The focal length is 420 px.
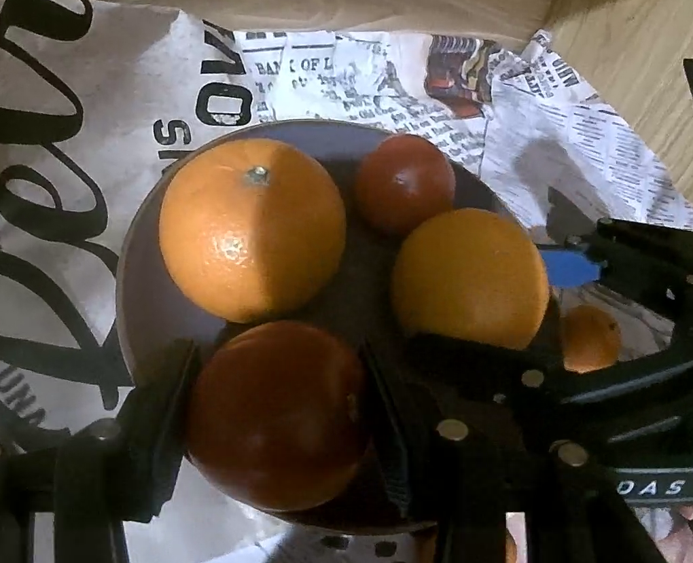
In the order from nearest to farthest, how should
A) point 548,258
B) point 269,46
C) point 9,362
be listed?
1. point 9,362
2. point 548,258
3. point 269,46

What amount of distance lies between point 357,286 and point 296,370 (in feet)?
0.299

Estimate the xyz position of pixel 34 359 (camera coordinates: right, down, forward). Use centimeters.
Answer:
(-11.5, 3.3, 12.3)

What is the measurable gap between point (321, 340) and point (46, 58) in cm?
15.3

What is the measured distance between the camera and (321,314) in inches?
6.60

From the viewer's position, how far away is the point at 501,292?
0.449ft

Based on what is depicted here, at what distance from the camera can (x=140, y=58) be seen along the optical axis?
0.556ft

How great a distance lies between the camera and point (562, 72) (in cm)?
35.0

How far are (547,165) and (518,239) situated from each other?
0.645 feet

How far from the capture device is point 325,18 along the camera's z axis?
0.255 m

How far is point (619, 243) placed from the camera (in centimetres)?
16.3

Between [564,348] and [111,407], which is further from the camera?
[564,348]

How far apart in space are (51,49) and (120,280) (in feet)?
0.331

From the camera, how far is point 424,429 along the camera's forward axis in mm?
82

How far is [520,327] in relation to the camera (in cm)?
13.9

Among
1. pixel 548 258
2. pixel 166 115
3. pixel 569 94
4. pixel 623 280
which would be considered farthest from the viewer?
pixel 569 94

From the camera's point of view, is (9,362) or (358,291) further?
(358,291)

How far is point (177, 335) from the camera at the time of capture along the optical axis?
5.46 inches

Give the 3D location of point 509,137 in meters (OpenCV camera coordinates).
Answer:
(0.141, -0.116, 0.317)

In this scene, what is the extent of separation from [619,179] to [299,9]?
328 millimetres

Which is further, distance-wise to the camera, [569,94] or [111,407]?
[569,94]

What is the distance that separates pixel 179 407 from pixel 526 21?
44.6cm

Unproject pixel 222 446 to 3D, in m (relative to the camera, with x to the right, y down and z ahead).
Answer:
(-0.026, 0.037, 0.085)
